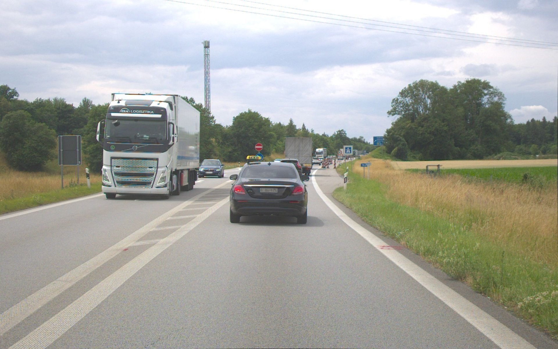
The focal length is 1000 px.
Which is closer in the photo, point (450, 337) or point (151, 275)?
point (450, 337)

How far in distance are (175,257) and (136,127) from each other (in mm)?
24318

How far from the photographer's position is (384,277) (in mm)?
12661

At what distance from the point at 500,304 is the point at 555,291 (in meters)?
0.72

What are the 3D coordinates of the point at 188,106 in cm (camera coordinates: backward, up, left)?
(-4040, 258, 358)

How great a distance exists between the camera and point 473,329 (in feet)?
29.1

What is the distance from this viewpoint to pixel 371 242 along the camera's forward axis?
1795 cm

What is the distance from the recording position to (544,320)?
9221mm

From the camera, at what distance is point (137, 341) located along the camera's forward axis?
27.2 ft

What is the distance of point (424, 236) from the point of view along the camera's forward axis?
56.8 feet

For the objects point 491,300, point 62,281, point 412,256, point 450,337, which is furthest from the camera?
point 412,256

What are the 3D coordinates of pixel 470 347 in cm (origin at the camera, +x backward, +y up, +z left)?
(-801, -141, -155)

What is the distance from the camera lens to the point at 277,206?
2184 centimetres

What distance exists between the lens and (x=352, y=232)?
20215mm

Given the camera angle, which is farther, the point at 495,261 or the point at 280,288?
the point at 495,261

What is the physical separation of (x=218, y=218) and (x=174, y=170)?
1323cm

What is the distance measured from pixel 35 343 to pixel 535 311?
4788mm

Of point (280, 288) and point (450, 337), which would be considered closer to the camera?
point (450, 337)

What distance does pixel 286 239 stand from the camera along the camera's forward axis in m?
18.2

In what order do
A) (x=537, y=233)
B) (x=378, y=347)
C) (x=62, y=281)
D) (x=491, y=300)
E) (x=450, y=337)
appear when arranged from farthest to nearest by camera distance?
(x=537, y=233)
(x=62, y=281)
(x=491, y=300)
(x=450, y=337)
(x=378, y=347)

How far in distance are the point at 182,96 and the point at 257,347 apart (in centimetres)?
3209

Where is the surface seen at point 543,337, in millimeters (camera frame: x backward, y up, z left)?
(-8510, -1412, -2275)

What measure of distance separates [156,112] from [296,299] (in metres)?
27.6
